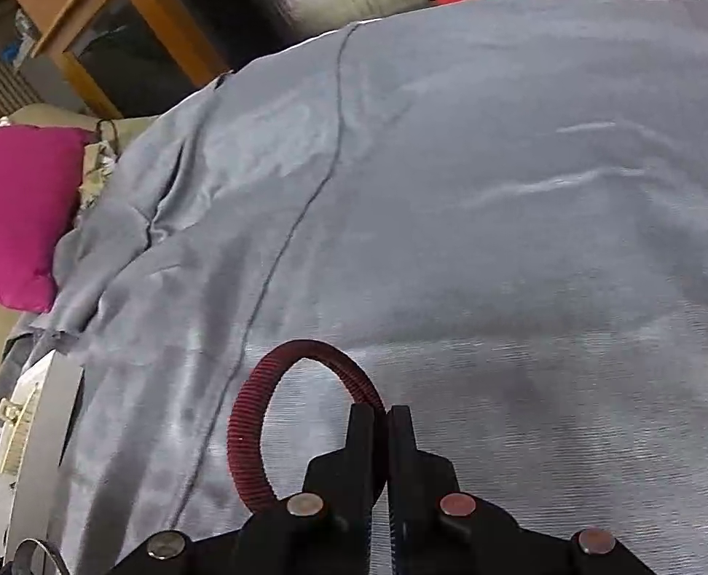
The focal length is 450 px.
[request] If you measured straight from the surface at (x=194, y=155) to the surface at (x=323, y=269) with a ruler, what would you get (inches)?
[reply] Around 14.5 inches.
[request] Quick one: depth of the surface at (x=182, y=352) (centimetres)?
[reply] Around 33.1 centimetres.
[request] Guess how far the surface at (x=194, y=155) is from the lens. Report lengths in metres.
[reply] Around 0.581 metres.
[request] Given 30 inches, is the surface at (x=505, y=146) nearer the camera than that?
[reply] Yes.
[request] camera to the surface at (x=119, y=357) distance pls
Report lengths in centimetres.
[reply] Around 39.0 centimetres.
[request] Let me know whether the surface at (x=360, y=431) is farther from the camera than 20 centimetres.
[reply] No.
